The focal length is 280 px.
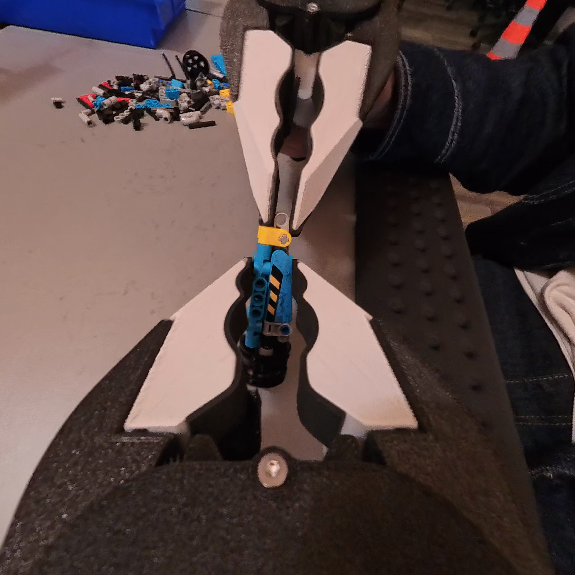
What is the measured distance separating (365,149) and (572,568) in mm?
368

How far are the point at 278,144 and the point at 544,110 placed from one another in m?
0.271

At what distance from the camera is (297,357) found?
0.194m

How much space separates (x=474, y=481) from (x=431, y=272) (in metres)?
0.195

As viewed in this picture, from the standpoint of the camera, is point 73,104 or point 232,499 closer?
point 232,499

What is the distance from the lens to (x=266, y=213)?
0.137 metres

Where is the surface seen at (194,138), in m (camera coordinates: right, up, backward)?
(-0.103, 0.164, -0.304)

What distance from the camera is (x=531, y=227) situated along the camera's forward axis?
1.020 feet

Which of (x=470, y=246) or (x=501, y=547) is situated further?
(x=470, y=246)

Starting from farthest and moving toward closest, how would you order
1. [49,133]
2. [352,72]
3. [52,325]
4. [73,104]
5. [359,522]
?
1. [73,104]
2. [49,133]
3. [52,325]
4. [352,72]
5. [359,522]

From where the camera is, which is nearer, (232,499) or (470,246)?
(232,499)

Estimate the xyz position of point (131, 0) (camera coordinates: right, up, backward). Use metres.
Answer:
(-0.199, 0.364, -0.349)

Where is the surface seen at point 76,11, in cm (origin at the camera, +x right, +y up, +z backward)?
(-28.1, 36.6, -36.1)

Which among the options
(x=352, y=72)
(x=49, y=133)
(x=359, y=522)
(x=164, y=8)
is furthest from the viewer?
(x=164, y=8)

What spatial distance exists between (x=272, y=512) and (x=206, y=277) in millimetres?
186

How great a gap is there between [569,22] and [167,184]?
3881 millimetres

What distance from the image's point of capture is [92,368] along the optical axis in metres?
0.169

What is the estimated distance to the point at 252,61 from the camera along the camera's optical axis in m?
0.141

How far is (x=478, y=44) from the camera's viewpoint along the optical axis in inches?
108.86

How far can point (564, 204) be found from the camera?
272mm

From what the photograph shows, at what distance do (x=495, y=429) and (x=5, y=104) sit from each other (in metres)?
0.521

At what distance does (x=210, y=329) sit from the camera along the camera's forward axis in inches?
3.49

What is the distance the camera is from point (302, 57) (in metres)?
0.166
